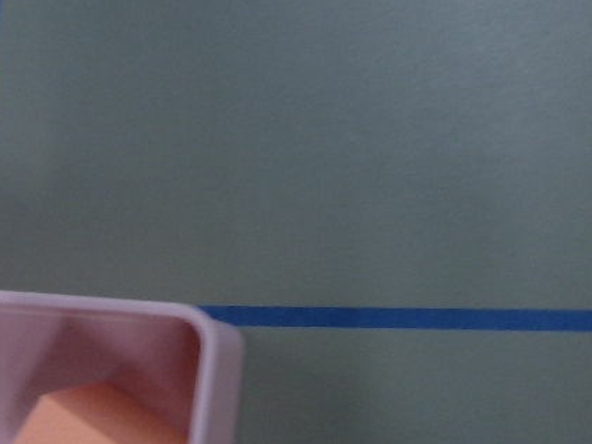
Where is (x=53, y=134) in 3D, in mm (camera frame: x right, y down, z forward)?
(-130, -47, 345)

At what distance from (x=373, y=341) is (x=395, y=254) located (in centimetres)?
4.4

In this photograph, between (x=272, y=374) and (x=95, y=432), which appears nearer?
(x=95, y=432)

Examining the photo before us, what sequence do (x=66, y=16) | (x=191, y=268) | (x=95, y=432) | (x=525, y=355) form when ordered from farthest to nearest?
(x=66, y=16) > (x=191, y=268) > (x=525, y=355) > (x=95, y=432)

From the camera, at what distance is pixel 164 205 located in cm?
33.4

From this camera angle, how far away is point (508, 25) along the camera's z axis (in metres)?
0.325

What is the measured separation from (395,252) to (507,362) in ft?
0.242

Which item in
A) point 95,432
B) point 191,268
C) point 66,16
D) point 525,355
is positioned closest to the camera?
point 95,432

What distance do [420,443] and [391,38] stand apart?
0.201 m

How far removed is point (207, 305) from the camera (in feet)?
1.067

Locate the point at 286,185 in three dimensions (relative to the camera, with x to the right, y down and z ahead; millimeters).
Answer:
(-5, -19, 328)

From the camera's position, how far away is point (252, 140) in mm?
333

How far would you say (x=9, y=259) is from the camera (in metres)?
0.339

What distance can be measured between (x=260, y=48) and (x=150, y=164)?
0.275ft

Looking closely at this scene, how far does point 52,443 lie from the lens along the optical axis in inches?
10.25

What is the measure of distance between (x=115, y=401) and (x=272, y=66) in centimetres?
18.5

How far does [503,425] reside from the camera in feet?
1.000

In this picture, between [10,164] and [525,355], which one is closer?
[525,355]

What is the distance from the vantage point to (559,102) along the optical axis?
12.53 inches

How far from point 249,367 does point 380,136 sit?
133 mm

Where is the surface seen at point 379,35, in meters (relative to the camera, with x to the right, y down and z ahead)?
(0.042, -0.095, 0.332)

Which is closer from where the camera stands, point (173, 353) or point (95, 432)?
point (95, 432)

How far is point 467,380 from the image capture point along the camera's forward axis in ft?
1.012
